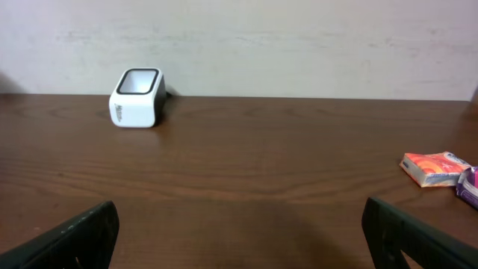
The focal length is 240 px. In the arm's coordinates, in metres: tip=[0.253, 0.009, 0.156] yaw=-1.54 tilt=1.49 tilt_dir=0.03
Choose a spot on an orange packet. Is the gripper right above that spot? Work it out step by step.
Orange packet: at (435, 168)
Spot straight below the gripper: below the image
Gap right in the image ~ 0.272 m
Gap up in the image ~ 0.203 m
Image right, in the arm's axes = (cos(yaw), sin(yaw)) = (cos(-1.54), sin(-1.54)) = (0.031, -1.000)
Image up, in the arm's axes = (-sin(yaw), cos(yaw)) = (1.000, 0.031)
Move = gap right * image right + gap up * image up = 0.272 * (0.031, -1.000) + 0.203 * (1.000, 0.031) = (0.211, -0.266) m
Goal = tip + move = (0.253, 0.009) + (0.211, -0.266) = (0.464, -0.257) m
Length of the move = sqrt(0.211**2 + (-0.266)**2) = 0.340 m
Lined up (within 0.02 m)? 0.340 >= 0.02, so no
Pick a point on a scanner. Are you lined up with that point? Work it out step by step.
Scanner: at (137, 97)
Spot straight below the gripper: below the image
Gap right in the image ~ -0.184 m
Gap up in the image ~ 0.354 m
Image right, in the arm's axes = (cos(yaw), sin(yaw)) = (cos(-1.54), sin(-1.54)) = (0.031, -1.000)
Image up, in the arm's axes = (-sin(yaw), cos(yaw)) = (1.000, 0.031)
Move = gap right * image right + gap up * image up = -0.184 * (0.031, -1.000) + 0.354 * (1.000, 0.031) = (0.348, 0.195) m
Goal = tip + move = (0.253, 0.009) + (0.348, 0.195) = (0.601, 0.204) m
Length of the move = sqrt(0.348**2 + 0.195**2) = 0.399 m
Lined up (within 0.02 m)? 0.399 >= 0.02, so no
